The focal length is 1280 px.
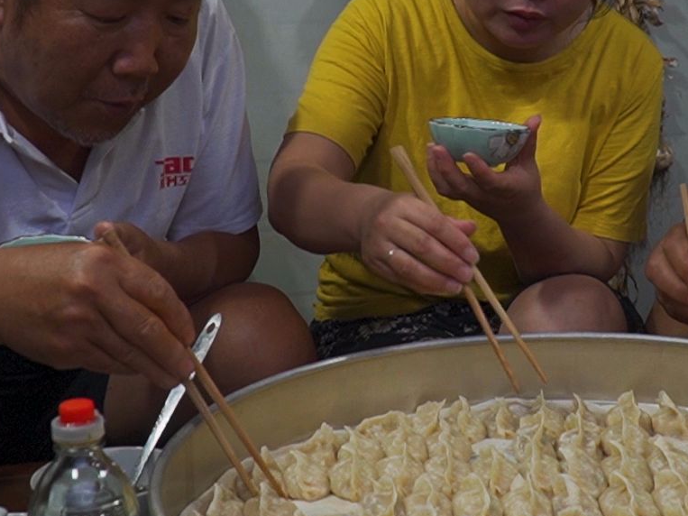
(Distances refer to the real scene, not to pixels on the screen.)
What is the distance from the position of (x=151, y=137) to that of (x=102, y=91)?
0.95ft

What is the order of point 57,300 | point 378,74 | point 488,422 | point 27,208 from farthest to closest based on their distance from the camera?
1. point 378,74
2. point 27,208
3. point 488,422
4. point 57,300

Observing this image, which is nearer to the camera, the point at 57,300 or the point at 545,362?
the point at 57,300

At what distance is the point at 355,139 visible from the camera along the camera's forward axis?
8.33 ft

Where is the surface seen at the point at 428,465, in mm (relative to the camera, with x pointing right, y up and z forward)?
(106, -257, 1605)

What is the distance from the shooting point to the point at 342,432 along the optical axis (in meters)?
1.68

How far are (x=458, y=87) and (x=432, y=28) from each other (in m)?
0.13

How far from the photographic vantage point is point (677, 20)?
3.58m

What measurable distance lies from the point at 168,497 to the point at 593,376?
0.68m

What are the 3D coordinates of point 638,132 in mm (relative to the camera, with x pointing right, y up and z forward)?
(618, 264, 2642)

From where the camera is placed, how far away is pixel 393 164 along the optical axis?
2622mm

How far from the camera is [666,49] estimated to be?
141 inches

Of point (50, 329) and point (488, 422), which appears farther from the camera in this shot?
point (488, 422)

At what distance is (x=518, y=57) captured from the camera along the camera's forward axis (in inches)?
103

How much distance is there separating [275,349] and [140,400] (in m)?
0.24

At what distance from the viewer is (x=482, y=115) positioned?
8.62 feet

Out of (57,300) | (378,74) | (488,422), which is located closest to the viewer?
(57,300)

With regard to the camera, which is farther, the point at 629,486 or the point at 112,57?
the point at 112,57

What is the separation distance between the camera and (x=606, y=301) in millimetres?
2305

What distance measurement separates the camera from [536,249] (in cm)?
238

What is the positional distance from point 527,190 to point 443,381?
52 centimetres

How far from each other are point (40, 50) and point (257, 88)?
143cm

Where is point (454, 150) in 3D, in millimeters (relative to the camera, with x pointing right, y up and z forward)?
(185, 180, 2135)
